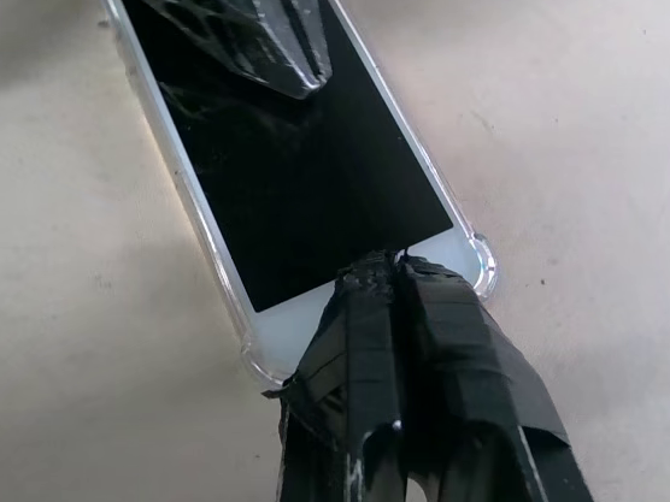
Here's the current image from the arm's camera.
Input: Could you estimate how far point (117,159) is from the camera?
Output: 10.2cm, roughly.
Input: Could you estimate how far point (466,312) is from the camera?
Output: 7.2cm, roughly.
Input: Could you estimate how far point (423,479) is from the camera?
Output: 6.4cm, roughly.
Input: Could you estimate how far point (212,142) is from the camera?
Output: 10.1cm, roughly.
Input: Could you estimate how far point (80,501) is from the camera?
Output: 8.1cm, roughly.
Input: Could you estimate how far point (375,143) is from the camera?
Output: 10.8cm, roughly.
